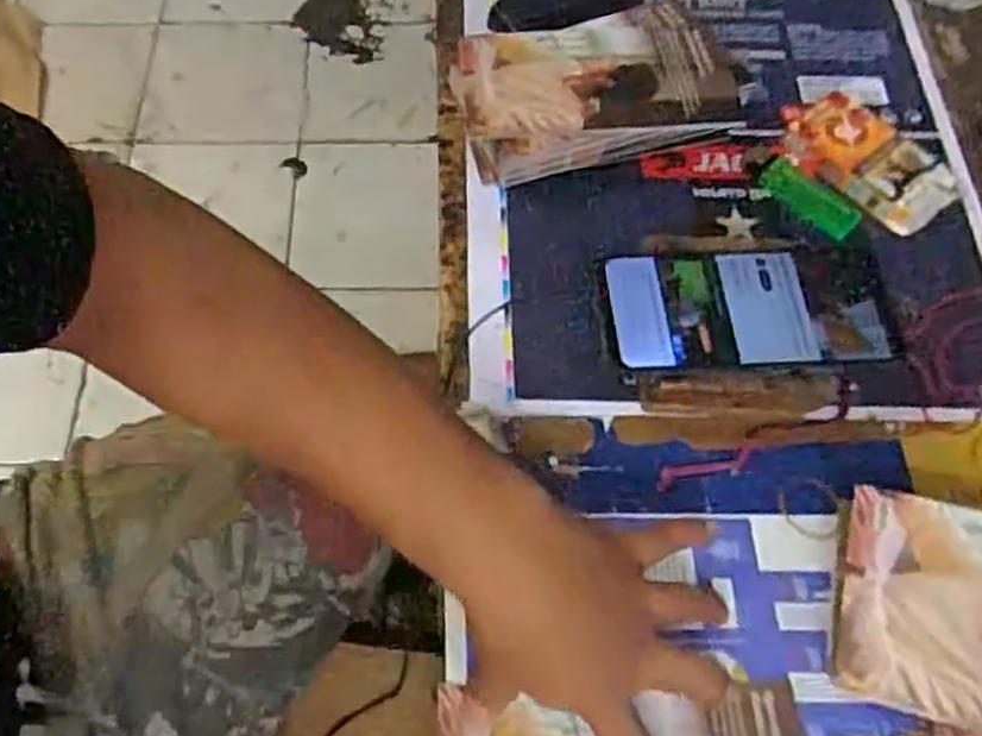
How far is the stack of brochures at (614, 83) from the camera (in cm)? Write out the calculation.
Edge pixels: (463, 118), (729, 53)
True size parallel to the image plane ~ 18.8 cm
Size in the image = sqrt((729 - 463)**2 + (118 - 53)**2) = 274 px
Focal length ~ 860 px
Depth = focal length * true size / size in the image = 860 * 18.8 / 274 = 59.0 cm
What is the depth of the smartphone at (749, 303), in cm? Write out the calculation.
Edge pixels: (606, 319), (884, 310)
True size parallel to the image plane ~ 15.5 cm
Size in the image = sqrt((884 - 606)**2 + (319 - 310)**2) = 278 px
Depth = focal length * true size / size in the image = 860 * 15.5 / 278 = 47.9 cm
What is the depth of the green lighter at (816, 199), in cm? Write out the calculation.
Edge pixels: (761, 168), (855, 231)
True size parallel to the image plane ~ 7.4 cm
Size in the image = sqrt((855 - 761)**2 + (231 - 168)**2) = 113 px
Depth = focal length * true size / size in the image = 860 * 7.4 / 113 = 56.3 cm
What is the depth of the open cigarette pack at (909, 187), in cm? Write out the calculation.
Edge pixels: (873, 220), (938, 157)
True size parallel to the image plane ~ 5.9 cm
Size in the image = sqrt((938 - 873)**2 + (220 - 157)**2) = 91 px
Depth = focal length * true size / size in the image = 860 * 5.9 / 91 = 55.8 cm
